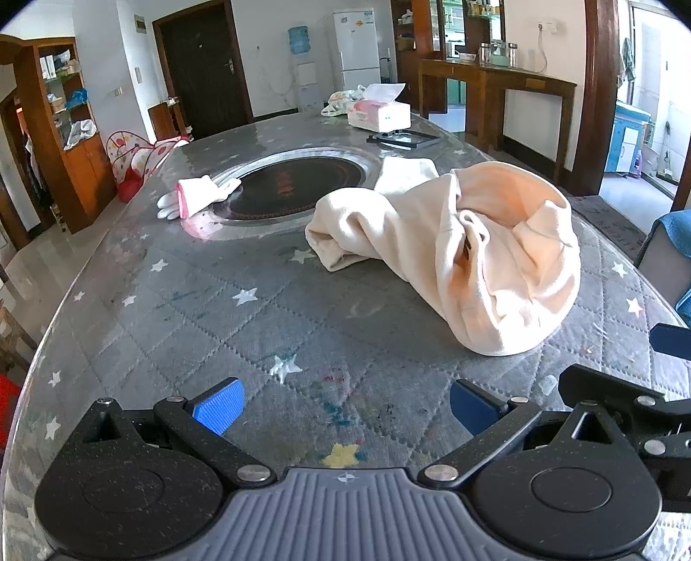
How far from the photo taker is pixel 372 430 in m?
0.176

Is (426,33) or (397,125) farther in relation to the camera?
(426,33)

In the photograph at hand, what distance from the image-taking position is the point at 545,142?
1.784 m

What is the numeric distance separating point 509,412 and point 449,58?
13.988 feet

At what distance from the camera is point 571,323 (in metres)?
0.212

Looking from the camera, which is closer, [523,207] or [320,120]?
[523,207]

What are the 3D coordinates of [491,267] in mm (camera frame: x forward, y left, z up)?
(234, -113, 28)

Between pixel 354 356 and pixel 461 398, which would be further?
pixel 354 356

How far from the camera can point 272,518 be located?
46 millimetres

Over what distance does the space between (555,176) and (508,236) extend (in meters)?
2.181

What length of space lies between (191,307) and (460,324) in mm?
229

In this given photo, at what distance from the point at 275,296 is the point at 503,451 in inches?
9.06

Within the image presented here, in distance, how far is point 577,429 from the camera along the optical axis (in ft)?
0.221

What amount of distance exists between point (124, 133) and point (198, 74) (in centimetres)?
137.2

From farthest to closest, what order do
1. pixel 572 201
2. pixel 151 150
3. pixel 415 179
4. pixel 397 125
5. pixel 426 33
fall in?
pixel 426 33 > pixel 151 150 > pixel 572 201 > pixel 397 125 > pixel 415 179

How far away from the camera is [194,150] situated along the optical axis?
0.737m

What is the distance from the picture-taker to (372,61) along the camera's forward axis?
307.8 cm

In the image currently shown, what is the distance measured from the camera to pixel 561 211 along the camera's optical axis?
0.202 metres

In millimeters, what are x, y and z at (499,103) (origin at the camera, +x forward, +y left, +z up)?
(2060, -1248, 1654)

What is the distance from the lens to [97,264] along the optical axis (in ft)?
1.215

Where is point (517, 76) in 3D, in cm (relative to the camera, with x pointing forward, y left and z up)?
(123.3, -92.1, 123.2)

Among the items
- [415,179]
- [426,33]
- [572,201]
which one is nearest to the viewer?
[415,179]

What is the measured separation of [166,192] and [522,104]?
2.495 metres
